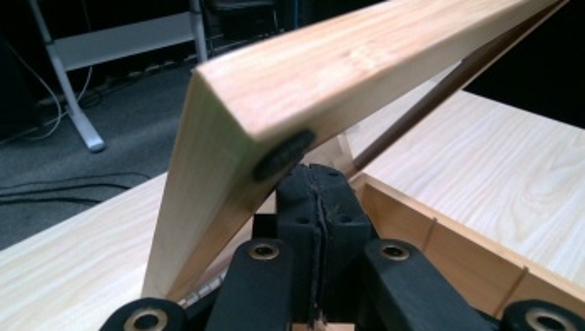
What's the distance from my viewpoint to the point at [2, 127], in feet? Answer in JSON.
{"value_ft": 5.2}
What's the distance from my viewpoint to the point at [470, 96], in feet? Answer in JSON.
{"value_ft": 2.1}
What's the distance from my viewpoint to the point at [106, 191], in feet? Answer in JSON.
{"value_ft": 4.5}
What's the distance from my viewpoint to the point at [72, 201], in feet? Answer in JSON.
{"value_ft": 4.4}
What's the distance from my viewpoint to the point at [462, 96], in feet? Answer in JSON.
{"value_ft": 2.1}
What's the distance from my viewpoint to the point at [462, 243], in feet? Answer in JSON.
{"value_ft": 1.0}
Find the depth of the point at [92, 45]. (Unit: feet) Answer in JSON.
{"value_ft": 5.6}
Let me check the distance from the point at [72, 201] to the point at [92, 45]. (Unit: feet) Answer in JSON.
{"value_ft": 2.6}
